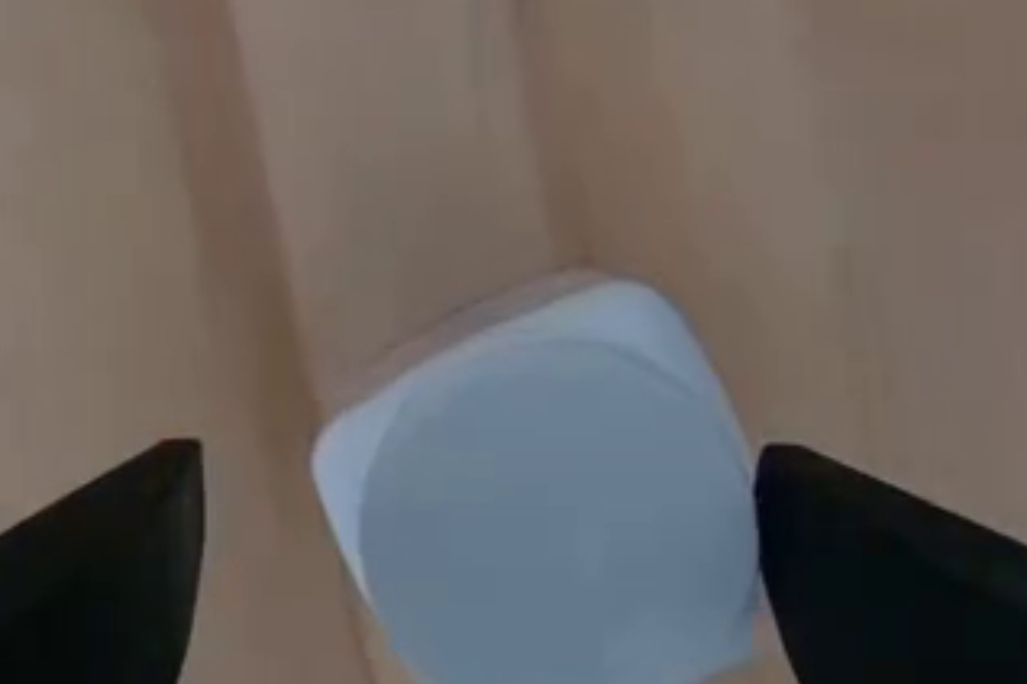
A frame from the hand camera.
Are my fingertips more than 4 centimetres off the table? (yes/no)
Yes.
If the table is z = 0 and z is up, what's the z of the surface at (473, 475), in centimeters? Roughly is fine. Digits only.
8
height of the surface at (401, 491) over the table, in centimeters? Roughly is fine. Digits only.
8
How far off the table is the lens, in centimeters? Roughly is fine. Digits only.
18
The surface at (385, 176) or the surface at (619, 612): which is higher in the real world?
surface at (619, 612)
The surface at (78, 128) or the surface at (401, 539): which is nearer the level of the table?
surface at (78, 128)
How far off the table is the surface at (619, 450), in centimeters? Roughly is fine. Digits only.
8
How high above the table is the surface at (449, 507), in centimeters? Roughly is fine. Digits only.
8
